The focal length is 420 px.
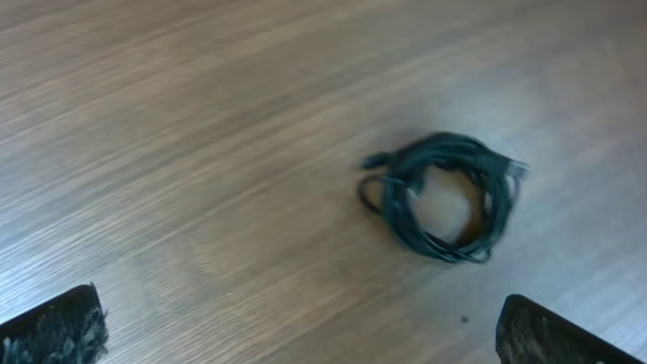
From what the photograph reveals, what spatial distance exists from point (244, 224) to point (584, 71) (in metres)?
0.352

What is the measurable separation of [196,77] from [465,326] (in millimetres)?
284

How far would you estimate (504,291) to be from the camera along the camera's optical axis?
349 mm

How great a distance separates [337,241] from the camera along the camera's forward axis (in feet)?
1.045

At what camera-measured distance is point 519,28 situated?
389 mm

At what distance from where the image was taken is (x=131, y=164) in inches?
11.33

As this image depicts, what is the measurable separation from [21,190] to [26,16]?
12.6 cm

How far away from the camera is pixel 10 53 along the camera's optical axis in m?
0.276

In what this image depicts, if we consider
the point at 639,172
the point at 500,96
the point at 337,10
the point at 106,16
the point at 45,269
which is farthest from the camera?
the point at 639,172

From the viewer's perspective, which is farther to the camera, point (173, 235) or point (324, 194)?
point (324, 194)

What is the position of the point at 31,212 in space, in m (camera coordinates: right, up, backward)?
(-0.195, -0.020, -0.268)

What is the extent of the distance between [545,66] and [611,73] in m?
0.077

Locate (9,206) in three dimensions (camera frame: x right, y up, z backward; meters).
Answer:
(-0.208, -0.017, -0.265)

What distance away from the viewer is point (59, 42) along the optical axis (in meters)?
0.285

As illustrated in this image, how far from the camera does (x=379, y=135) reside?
33.9cm

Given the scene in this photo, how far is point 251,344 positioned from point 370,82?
221 mm

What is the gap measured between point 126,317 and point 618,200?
0.425 meters

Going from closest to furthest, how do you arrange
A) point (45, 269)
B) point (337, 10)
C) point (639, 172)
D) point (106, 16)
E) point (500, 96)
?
point (45, 269), point (106, 16), point (337, 10), point (500, 96), point (639, 172)

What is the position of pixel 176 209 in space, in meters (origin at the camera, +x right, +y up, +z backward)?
(-0.105, -0.019, -0.292)

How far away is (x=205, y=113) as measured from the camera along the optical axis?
1.002ft

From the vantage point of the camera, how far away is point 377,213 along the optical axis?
32.9 centimetres

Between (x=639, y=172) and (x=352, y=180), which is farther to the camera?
(x=639, y=172)

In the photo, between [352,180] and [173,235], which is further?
[352,180]
